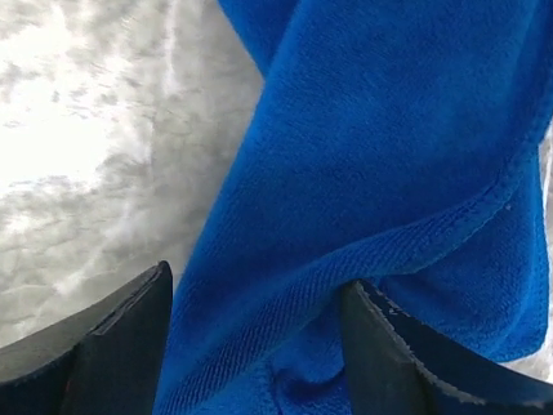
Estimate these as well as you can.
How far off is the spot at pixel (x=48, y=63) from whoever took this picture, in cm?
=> 13.6 cm
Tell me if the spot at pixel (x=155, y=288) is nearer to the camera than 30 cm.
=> Yes
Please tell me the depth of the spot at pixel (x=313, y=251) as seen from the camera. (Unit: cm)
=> 14.9 cm
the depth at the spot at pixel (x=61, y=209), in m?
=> 0.152 m
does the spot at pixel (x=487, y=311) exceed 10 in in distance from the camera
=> No
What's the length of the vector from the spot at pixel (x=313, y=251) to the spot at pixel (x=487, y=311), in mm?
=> 58 mm
